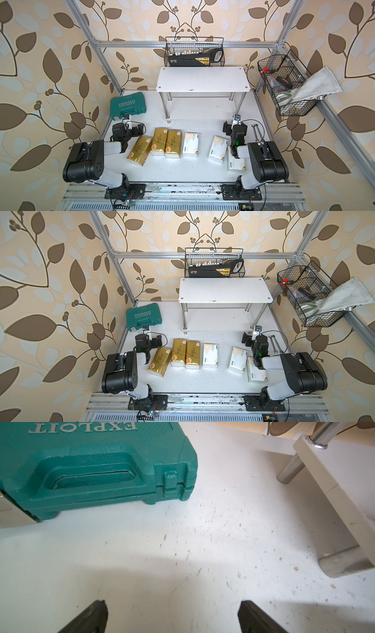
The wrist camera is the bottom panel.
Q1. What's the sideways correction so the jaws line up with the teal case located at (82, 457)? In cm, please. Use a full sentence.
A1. Taken left-right from the claw, the teal case located at (82, 457) is located 9.9 centimeters left.

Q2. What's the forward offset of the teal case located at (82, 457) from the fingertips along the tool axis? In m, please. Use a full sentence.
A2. The fingertips would draw even with the teal case located at (82, 457) after a forward move of 0.105 meters.

